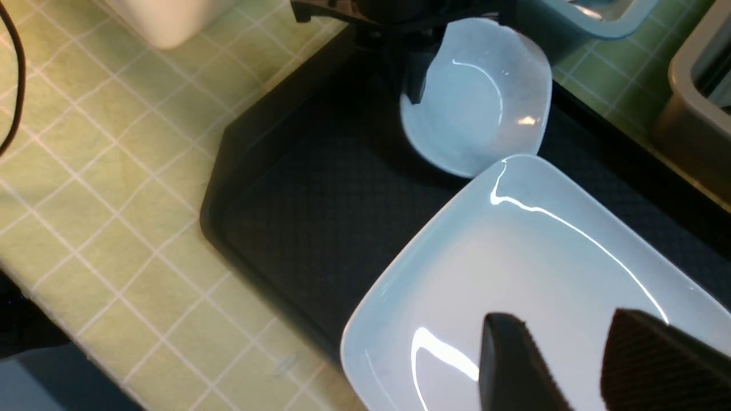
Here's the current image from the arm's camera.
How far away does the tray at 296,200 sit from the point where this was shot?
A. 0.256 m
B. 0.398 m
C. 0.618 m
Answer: B.
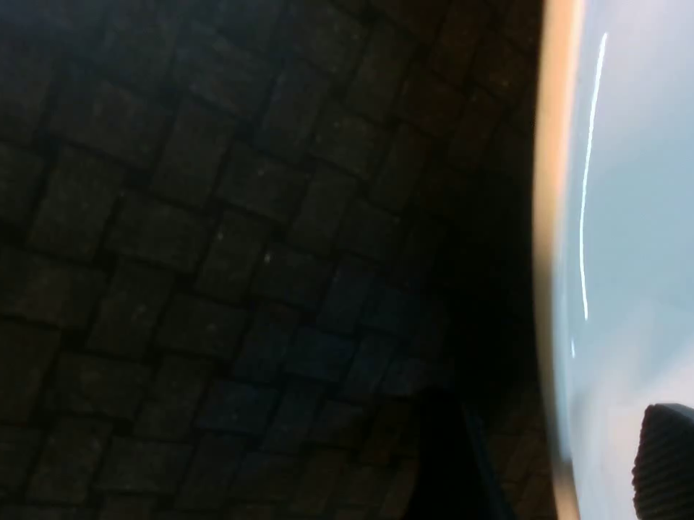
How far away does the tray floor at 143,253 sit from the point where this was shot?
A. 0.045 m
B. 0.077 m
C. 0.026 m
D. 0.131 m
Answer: B.
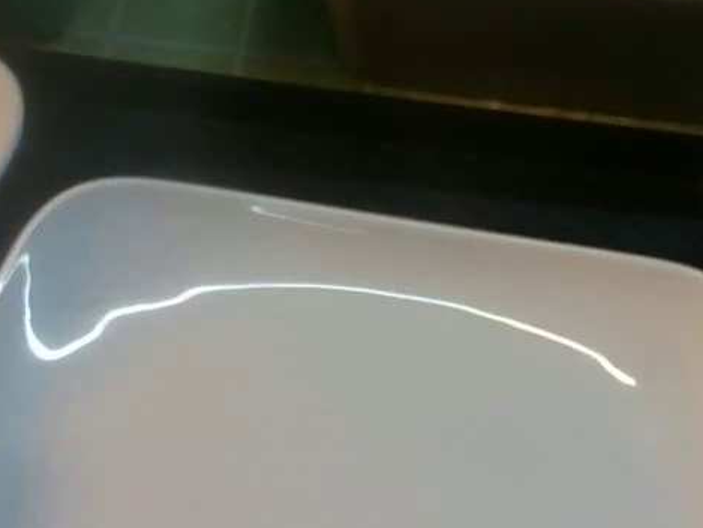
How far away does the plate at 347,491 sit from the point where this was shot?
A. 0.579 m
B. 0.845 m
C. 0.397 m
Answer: C.
